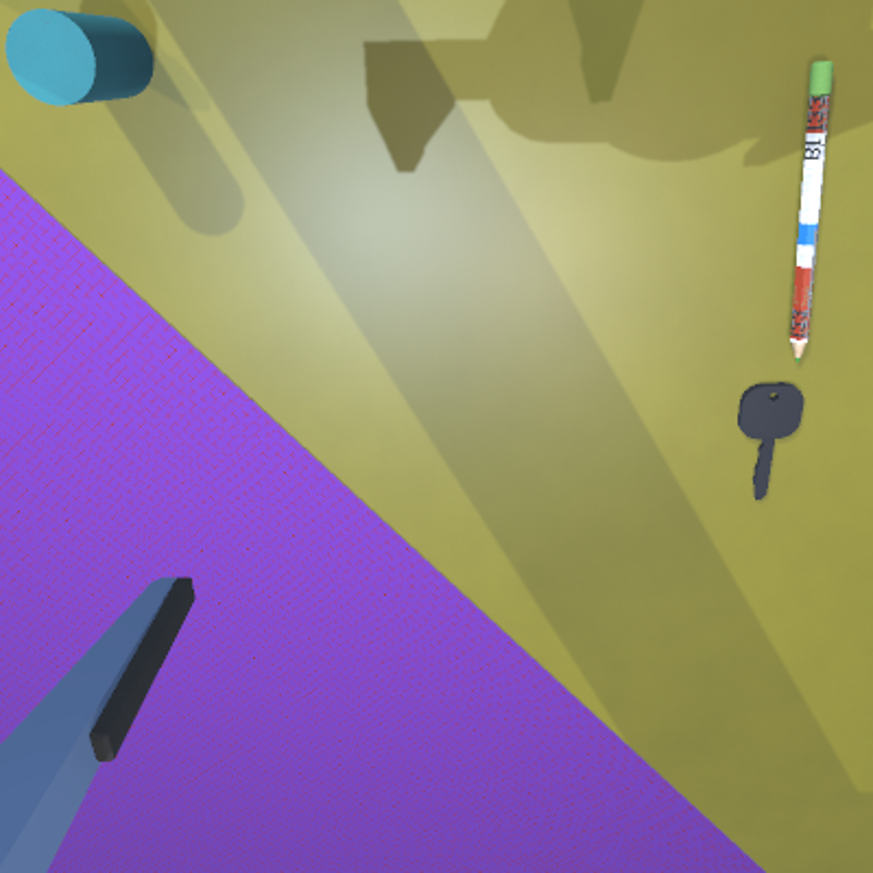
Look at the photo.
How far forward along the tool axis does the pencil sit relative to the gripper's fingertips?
179 millimeters

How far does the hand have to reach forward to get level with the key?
182 millimeters

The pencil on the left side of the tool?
no

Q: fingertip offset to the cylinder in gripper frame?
132 millimeters left, then 76 millimeters up, then 140 millimeters forward

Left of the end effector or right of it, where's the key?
right

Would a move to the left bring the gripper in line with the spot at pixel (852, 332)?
no

